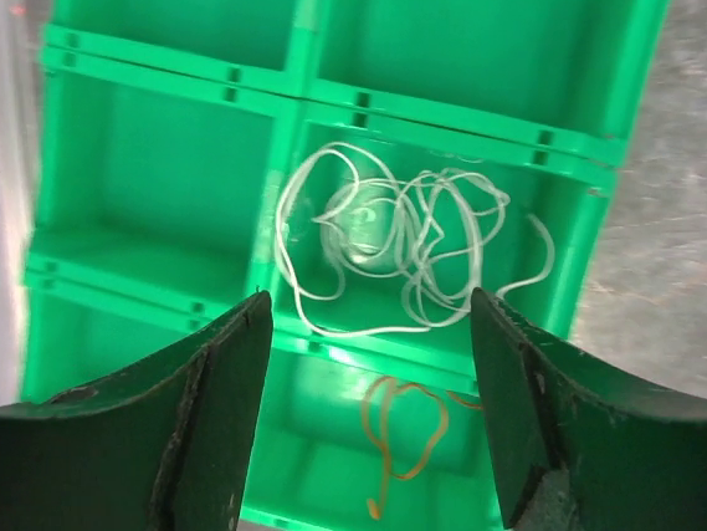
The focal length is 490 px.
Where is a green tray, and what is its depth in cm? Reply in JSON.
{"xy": [165, 163], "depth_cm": 32.9}
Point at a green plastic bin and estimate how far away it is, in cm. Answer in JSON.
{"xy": [470, 35], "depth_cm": 29.7}
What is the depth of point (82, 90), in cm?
30.0
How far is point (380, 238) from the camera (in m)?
0.32
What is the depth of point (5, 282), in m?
0.39
